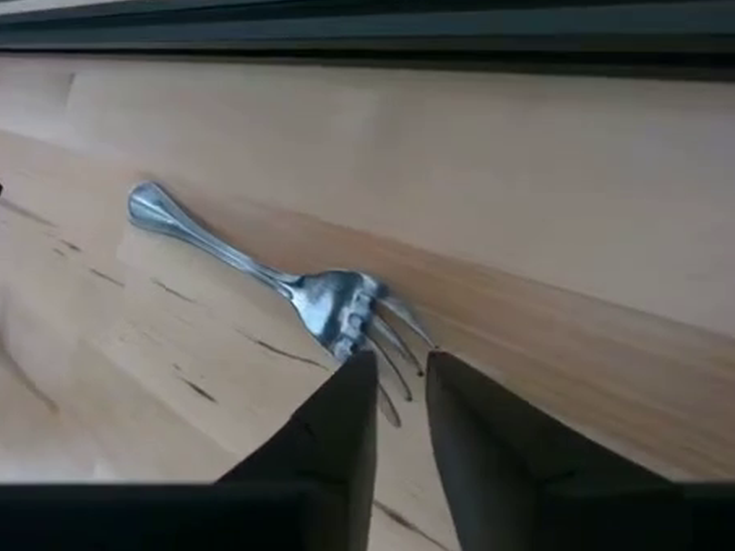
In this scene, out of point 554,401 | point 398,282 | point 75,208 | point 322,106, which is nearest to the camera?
point 554,401

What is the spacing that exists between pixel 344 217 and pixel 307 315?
1.32 inches

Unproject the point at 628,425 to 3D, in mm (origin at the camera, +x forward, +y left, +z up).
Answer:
(115, -56, -33)

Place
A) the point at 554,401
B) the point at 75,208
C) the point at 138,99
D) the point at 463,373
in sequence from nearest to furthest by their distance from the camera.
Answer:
the point at 463,373
the point at 554,401
the point at 138,99
the point at 75,208

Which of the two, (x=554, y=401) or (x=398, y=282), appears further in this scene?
(x=398, y=282)

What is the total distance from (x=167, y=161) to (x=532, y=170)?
6.50 inches

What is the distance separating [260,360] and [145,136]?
135 millimetres

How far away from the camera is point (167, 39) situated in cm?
22.6

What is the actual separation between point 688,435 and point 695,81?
0.076m

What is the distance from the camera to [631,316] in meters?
0.117

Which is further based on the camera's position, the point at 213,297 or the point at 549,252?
the point at 213,297

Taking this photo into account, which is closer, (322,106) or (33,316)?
(322,106)

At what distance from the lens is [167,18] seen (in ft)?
0.741

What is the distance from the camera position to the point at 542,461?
0.204 ft

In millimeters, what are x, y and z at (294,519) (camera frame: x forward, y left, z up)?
(34, 5, -16)

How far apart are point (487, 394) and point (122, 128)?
24.6cm

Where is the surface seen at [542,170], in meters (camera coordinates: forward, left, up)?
(0.134, -0.044, 0.026)

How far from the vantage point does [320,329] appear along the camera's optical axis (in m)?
0.166

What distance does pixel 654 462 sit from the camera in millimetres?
111

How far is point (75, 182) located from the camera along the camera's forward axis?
11.14 inches

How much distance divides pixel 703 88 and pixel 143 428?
0.221 m

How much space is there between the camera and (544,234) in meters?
0.131

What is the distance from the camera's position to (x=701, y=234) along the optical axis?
0.112m
